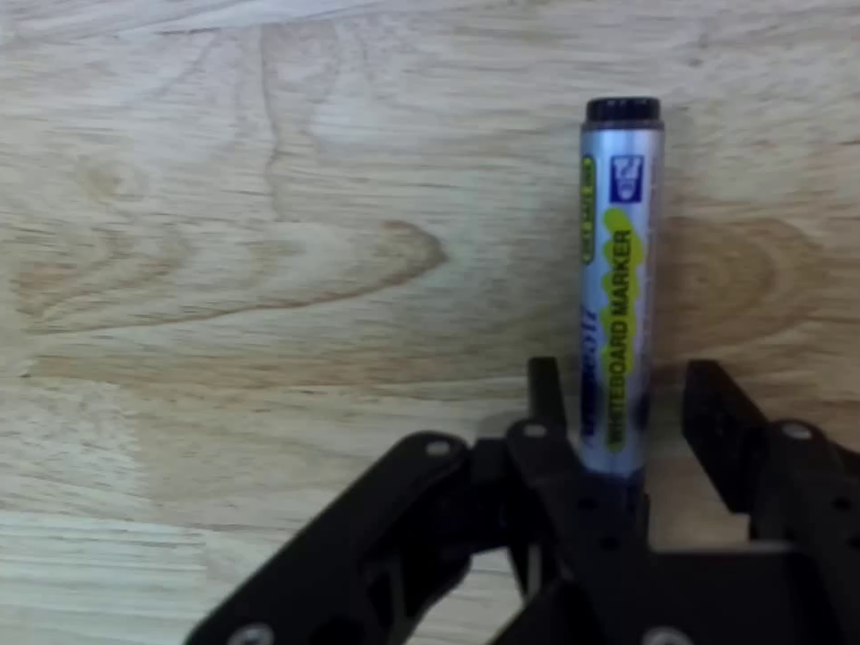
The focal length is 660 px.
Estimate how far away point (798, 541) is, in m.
0.094
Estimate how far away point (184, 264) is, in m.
0.196
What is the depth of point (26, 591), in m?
0.247
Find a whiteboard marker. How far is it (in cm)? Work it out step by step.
Location: (618, 279)
Endpoints: (617, 475), (622, 97)
Size in the image = sqrt((622 - 617)^2 + (475 - 97)^2) = 378 px
Physical size: about 8.9 cm
Distance = focal length * physical size / size in the image = 660 * 8.9 / 378 = 15.5 cm
